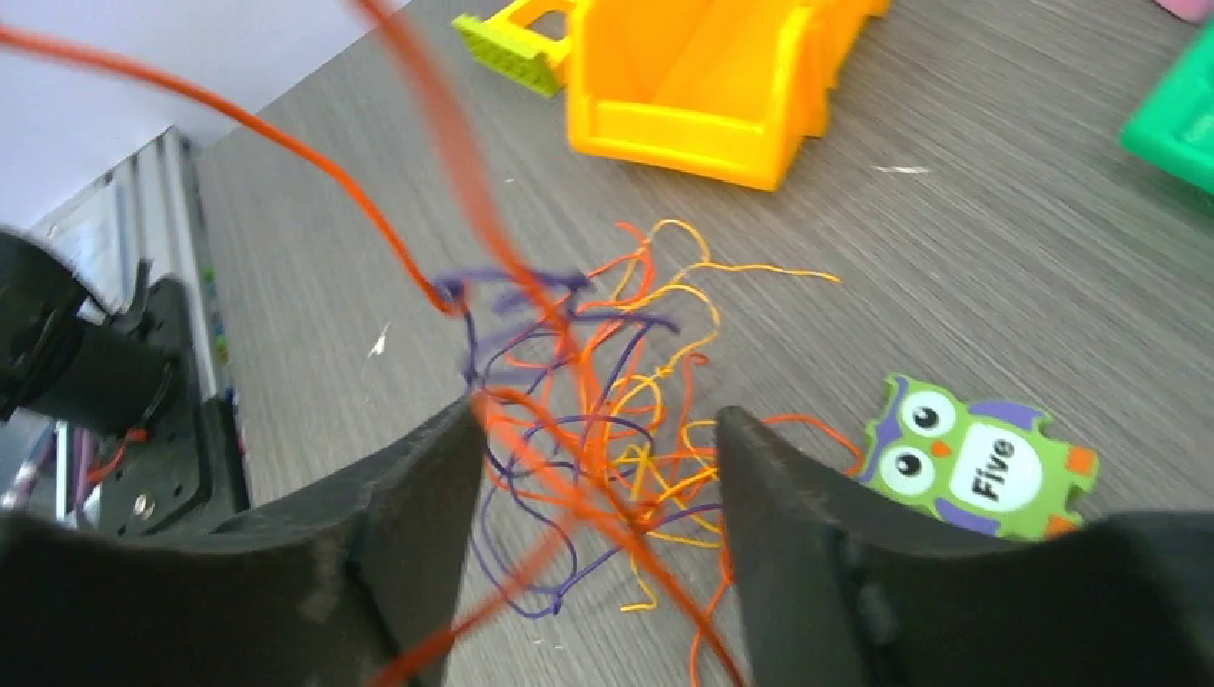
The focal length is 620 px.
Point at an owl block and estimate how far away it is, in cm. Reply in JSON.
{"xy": [962, 461], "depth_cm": 21.3}
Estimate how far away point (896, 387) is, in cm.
23.2
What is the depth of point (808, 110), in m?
0.296
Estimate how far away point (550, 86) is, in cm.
40.3
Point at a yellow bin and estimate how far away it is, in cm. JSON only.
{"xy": [702, 75], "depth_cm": 36.6}
